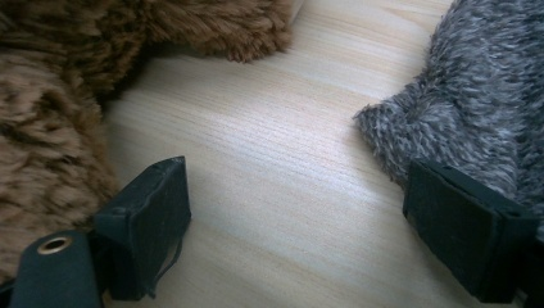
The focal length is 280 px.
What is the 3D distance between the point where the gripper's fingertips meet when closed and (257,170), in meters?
0.015

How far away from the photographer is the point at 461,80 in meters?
0.100

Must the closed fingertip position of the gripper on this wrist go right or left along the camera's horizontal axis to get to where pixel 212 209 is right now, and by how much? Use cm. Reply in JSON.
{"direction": "left", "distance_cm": 3.1}

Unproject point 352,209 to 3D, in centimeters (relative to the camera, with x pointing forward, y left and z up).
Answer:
(10.5, -3.0, -2.1)

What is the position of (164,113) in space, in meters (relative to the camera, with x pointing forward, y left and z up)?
(0.127, 0.049, 0.018)

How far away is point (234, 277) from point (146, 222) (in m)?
0.043

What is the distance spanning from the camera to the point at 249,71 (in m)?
0.139

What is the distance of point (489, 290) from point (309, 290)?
4.9 cm

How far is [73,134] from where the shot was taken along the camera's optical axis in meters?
0.074

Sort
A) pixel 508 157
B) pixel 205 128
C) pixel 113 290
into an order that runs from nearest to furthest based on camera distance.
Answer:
pixel 113 290, pixel 508 157, pixel 205 128

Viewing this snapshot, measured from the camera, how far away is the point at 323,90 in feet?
0.436

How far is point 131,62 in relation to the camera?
0.405 ft

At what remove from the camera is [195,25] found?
0.120m

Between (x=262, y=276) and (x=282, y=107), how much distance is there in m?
0.072

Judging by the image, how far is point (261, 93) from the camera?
133 millimetres

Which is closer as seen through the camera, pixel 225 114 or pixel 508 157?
pixel 508 157

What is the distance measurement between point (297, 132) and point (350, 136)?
2.3 centimetres

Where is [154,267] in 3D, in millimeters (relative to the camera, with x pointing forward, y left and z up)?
(68, 29, -28)

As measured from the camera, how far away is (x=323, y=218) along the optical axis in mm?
103

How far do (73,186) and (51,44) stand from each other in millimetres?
46

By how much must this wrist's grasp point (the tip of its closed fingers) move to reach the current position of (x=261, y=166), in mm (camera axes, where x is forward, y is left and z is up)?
(2, 13, 1)

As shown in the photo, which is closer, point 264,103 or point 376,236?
point 376,236

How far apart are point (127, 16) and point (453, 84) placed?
0.409 ft

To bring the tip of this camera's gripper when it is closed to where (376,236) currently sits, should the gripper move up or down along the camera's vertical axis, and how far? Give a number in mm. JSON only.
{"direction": "down", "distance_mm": 23}

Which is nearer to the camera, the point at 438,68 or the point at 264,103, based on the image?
the point at 438,68

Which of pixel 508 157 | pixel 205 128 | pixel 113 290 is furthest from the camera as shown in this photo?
pixel 205 128

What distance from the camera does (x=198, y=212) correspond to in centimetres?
10.5
